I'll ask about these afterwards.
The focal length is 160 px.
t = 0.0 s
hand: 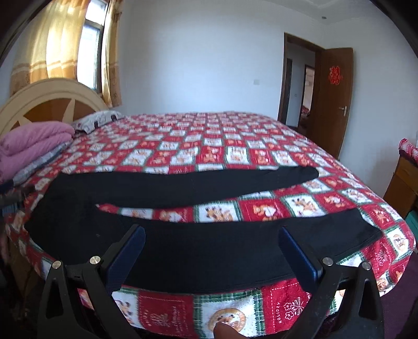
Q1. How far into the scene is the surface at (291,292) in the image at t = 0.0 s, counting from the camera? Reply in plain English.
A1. The surface at (291,292) in the image at t = 0.0 s sits 155 millimetres from the camera.

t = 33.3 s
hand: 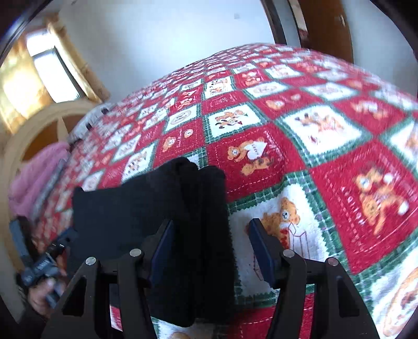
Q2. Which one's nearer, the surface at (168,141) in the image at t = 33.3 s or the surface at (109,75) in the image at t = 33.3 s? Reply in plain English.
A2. When the surface at (168,141) in the image at t = 33.3 s and the surface at (109,75) in the image at t = 33.3 s are compared by distance to the camera, the closer is the surface at (168,141) in the image at t = 33.3 s.

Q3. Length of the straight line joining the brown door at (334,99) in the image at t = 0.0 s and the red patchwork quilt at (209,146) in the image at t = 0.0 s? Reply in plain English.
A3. A string stretched from the brown door at (334,99) in the image at t = 0.0 s to the red patchwork quilt at (209,146) in the image at t = 0.0 s would measure 2523 millimetres.

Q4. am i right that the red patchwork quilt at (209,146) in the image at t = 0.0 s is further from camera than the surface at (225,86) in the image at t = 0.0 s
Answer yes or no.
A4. no

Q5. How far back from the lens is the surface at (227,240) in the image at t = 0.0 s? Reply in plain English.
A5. The depth of the surface at (227,240) in the image at t = 0.0 s is 227 millimetres.

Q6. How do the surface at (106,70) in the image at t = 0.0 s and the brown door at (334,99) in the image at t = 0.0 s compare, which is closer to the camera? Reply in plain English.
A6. Between the brown door at (334,99) in the image at t = 0.0 s and the surface at (106,70) in the image at t = 0.0 s, the nearer to the camera turns out to be the surface at (106,70) in the image at t = 0.0 s.

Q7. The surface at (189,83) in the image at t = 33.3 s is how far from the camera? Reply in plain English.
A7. The surface at (189,83) in the image at t = 33.3 s is at a depth of 524 millimetres.

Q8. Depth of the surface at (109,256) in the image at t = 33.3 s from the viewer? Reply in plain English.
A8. In camera coordinates, the surface at (109,256) in the image at t = 33.3 s has a depth of 153 millimetres.

